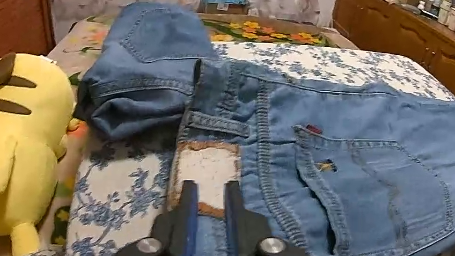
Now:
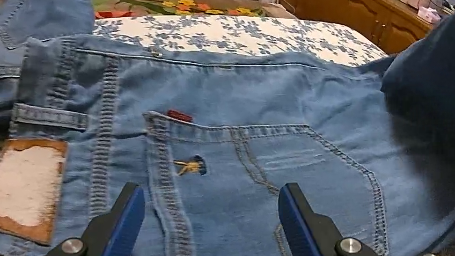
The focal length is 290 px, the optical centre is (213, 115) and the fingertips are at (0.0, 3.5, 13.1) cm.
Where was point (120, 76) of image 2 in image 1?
[269, 96]
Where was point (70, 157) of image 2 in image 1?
[243, 156]
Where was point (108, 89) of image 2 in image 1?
[262, 106]
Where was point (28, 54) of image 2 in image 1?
[205, 73]
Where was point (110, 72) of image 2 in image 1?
[262, 93]
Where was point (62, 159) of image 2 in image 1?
[237, 158]
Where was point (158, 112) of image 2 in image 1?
[302, 126]
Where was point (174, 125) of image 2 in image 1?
[311, 136]
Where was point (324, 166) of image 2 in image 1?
[410, 170]
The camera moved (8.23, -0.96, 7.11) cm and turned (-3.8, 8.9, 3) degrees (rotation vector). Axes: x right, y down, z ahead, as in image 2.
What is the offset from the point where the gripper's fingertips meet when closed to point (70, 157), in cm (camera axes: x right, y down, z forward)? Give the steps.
Same point in image 1: (243, 156)
Lens distortion: too large to triangulate
Depth ≈ 17.3 cm
Right of the camera ≈ -9.4 cm
Down from the camera ≈ 2.7 cm
From the fingertips = (right, down, depth) - fingertips = (-9.4, 2.7, 17.3) - (0.0, 3.5, 13.1) = (-9.4, -0.8, 4.2) cm
Is that point where the fingertips would close? no
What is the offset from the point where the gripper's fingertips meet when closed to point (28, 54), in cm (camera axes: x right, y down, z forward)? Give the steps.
Same point in image 1: (205, 73)
Lens distortion: too large to triangulate
Depth ≈ 17.0 cm
Right of the camera ≈ -13.0 cm
Down from the camera ≈ -4.3 cm
From the fingertips = (right, down, depth) - fingertips = (-13.0, -4.3, 17.0) - (0.0, 3.5, 13.1) = (-13.0, -7.8, 3.9) cm
Is that point where the fingertips would close? no
